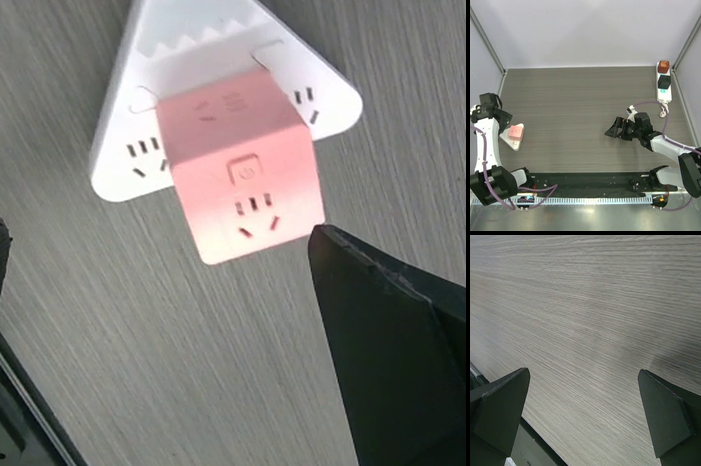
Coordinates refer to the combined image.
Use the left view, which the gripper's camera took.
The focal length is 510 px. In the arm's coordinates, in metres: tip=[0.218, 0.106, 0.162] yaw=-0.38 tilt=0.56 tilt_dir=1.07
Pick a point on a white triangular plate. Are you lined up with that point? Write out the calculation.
White triangular plate: pixel (148, 42)
Going straight down, the gripper lands at: (148, 136)
Offset right in the picture ≈ 0.000 m
Offset up in the picture ≈ 0.048 m
Picture right, in the arm's axes = (cos(yaw), sin(yaw)) = (cos(-0.38), sin(-0.38)) = (0.929, -0.371)
Picture up, in the arm's axes = (-sin(yaw), cos(yaw)) = (0.371, 0.929)
Move = offset right × picture right + offset up × picture up = 0.000 × (0.929, -0.371) + 0.048 × (0.371, 0.929) = (0.018, 0.045) m
New position = tip + move = (0.218, 0.106) + (0.018, 0.045) = (0.236, 0.151) m
Distance to move = √(0.018² + 0.045²) = 0.048 m
Lined up (within 0.02 m)? 0.048 ≥ 0.02, so no
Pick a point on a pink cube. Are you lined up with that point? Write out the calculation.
Pink cube: pixel (238, 170)
Going straight down, the gripper lands at: (148, 136)
Offset right in the picture ≈ 0.034 m
Offset up in the picture ≈ 0.001 m
Picture right, in the arm's axes = (cos(yaw), sin(yaw)) = (cos(-0.38), sin(-0.38)) = (0.929, -0.371)
Picture up, in the arm's axes = (-sin(yaw), cos(yaw)) = (0.371, 0.929)
Move = offset right × picture right + offset up × picture up = 0.034 × (0.929, -0.371) + 0.001 × (0.371, 0.929) = (0.032, -0.012) m
New position = tip + move = (0.218, 0.106) + (0.032, -0.012) = (0.250, 0.094) m
Distance to move = √(0.032² + (-0.012)²) = 0.034 m
Lined up (within 0.02 m)? 0.034 ≥ 0.02, so no
